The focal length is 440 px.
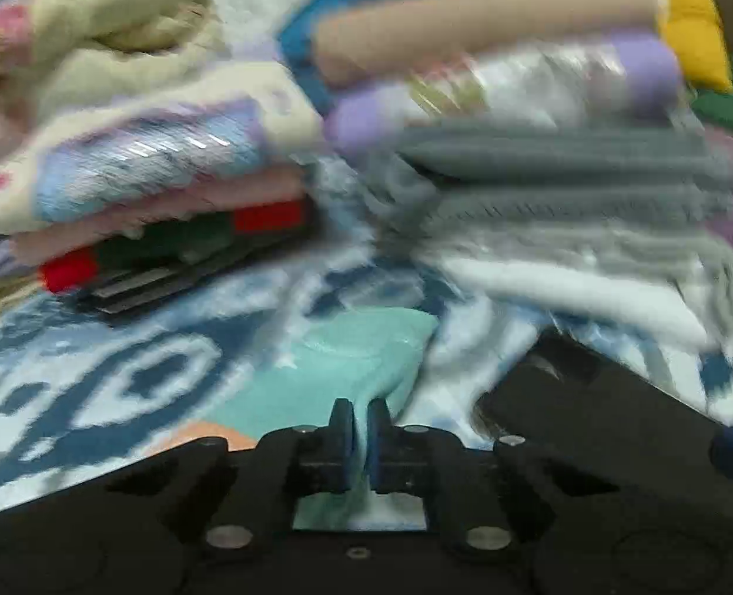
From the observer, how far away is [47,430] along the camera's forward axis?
18.4 cm

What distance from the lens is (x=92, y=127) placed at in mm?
213

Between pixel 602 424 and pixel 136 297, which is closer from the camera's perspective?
pixel 602 424

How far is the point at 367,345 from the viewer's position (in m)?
0.208

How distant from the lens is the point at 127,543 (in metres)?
0.052

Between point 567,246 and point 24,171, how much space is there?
12.67 inches

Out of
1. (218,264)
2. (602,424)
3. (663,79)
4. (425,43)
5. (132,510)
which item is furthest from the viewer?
(218,264)

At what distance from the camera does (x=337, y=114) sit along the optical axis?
0.875 ft

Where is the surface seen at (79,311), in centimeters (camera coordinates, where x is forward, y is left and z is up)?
(27.9, 21.6, -0.9)

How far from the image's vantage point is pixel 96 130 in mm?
210

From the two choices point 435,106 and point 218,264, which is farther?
point 218,264

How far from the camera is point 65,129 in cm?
22.3

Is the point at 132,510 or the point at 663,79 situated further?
the point at 663,79

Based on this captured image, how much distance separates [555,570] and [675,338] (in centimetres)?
20.7

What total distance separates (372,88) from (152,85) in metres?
0.532

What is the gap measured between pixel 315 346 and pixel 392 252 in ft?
0.347

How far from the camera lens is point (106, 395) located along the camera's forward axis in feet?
0.676

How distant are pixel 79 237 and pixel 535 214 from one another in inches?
10.83

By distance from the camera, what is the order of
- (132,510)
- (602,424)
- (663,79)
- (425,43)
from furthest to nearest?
(425,43) > (663,79) > (602,424) > (132,510)

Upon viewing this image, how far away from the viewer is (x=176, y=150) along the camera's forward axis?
20.8 centimetres

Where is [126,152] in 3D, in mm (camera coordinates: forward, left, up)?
(202, 129, 79)

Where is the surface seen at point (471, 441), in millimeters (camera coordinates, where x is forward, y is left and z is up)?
(167, -43, -58)

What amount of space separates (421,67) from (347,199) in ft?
0.508
